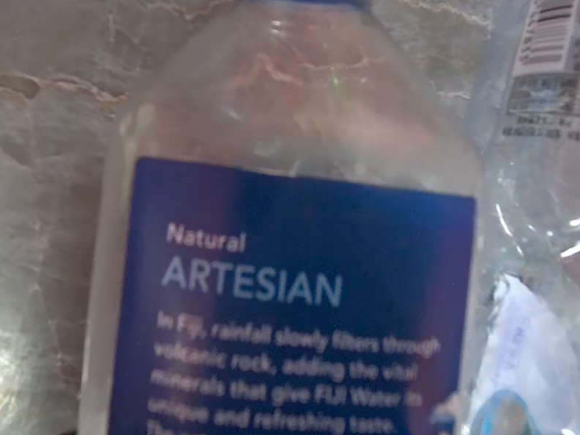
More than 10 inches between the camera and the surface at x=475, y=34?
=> No
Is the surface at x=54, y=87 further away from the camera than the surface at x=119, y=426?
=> Yes
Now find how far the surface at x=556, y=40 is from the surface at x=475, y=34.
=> About 1.6 inches
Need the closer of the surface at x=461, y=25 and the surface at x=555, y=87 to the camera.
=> The surface at x=555, y=87
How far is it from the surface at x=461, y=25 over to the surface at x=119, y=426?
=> About 5.1 inches
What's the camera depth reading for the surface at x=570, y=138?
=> About 4.0 inches
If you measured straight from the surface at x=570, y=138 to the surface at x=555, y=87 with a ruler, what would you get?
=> About 0.4 inches
